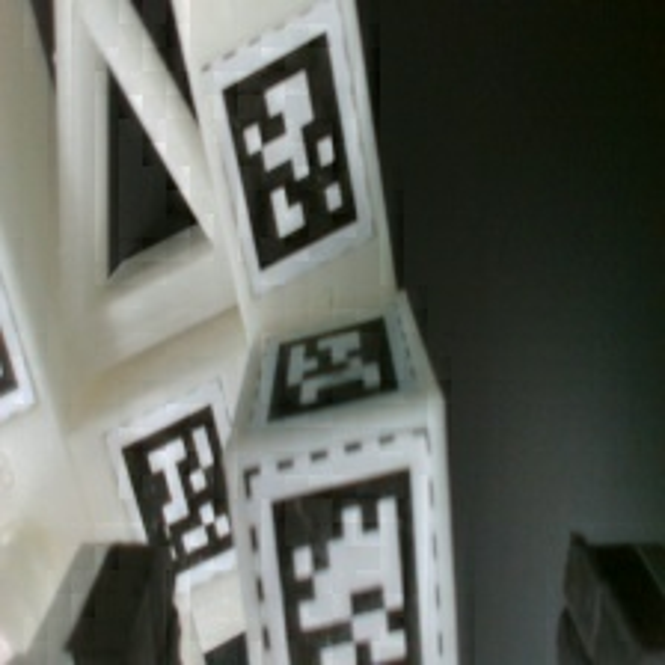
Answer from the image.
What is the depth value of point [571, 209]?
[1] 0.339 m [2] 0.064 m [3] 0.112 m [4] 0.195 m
4

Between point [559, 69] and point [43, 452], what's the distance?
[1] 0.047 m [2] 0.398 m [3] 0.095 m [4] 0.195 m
4

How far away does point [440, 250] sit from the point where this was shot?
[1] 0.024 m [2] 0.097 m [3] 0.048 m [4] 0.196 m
4

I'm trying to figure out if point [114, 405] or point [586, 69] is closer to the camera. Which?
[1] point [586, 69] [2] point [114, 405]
2

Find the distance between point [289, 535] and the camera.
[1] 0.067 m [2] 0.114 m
1

